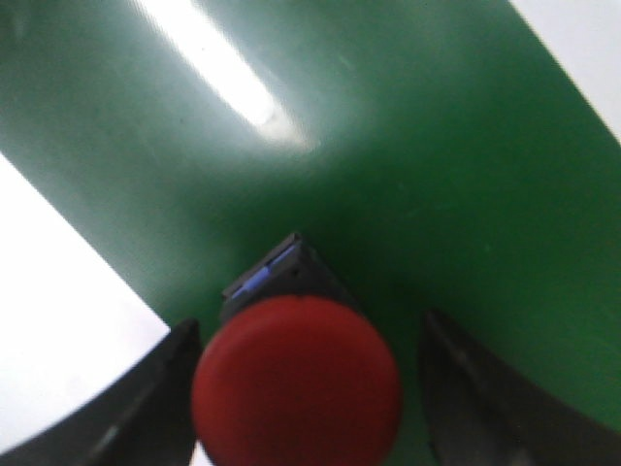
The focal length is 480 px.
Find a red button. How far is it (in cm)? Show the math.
Location: (298, 387)
Edge pixels: (194, 381), (399, 381)
Size in pixels = 399 − 194 = 205 px
Real size ≈ 4.0 cm
Distance = focal length × real size ÷ size in pixels = 480 × 4.0 ÷ 205 = 9.4 cm
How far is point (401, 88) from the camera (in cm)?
15.1
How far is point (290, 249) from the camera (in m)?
0.136
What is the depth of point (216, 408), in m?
0.090
